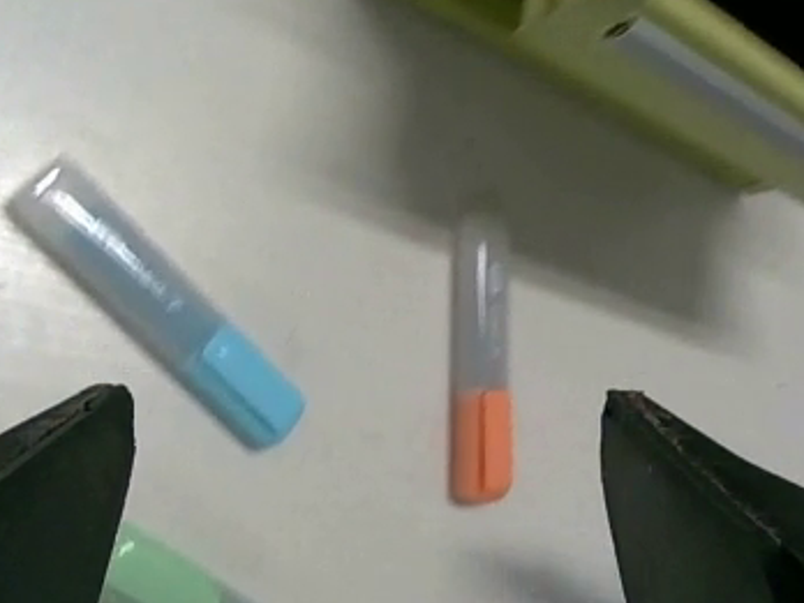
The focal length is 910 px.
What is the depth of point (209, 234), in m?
0.315
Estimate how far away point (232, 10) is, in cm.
32.8
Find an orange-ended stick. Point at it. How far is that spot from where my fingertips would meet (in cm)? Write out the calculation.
Where the fingertips would meet: pixel (361, 409), depth: about 14.9 cm
Orange-ended stick: pixel (481, 264), depth: about 37.8 cm
Forward = object depth - fingertip depth = 37.8 - 14.9 = 22.9 cm
Right of the fingertips: about 4.2 cm
Down from the fingertips: about -3.4 cm
Straight-line distance = sqrt(forward^2 + right^2 + down^2) = sqrt(22.9^2 + 4.2^2 + (-3.4)^2) = 23.5 cm
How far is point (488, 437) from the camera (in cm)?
36.4
